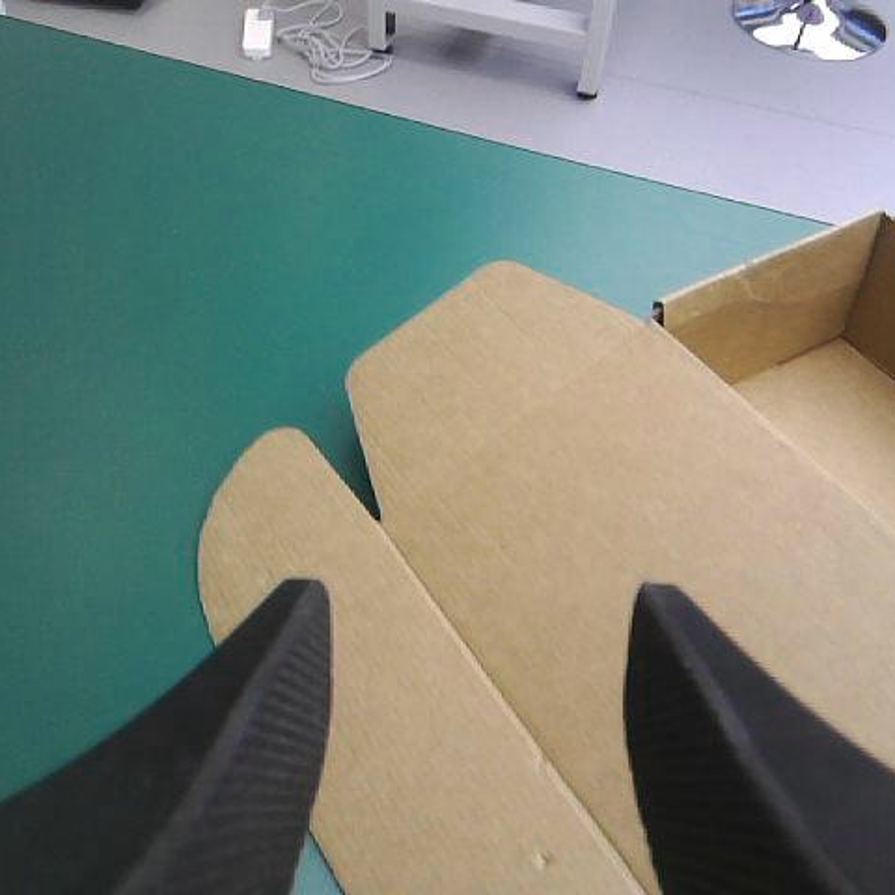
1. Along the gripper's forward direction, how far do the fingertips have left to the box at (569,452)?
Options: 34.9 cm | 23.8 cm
34.9 cm
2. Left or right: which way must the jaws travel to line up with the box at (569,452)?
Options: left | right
right
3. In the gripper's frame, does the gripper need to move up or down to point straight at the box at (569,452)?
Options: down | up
down
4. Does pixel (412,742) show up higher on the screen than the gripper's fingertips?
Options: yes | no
no
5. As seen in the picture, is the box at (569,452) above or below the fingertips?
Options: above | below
above
